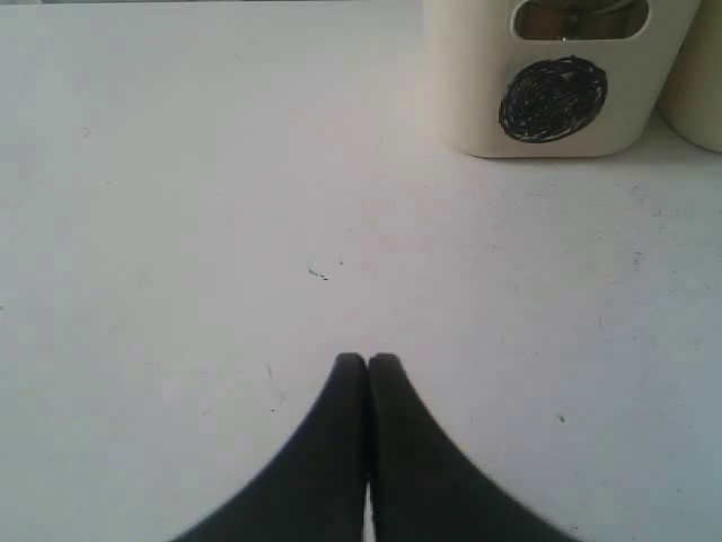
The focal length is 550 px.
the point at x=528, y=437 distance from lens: 24.8 cm
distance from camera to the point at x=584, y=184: 37.9 cm
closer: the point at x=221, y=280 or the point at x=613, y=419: the point at x=613, y=419
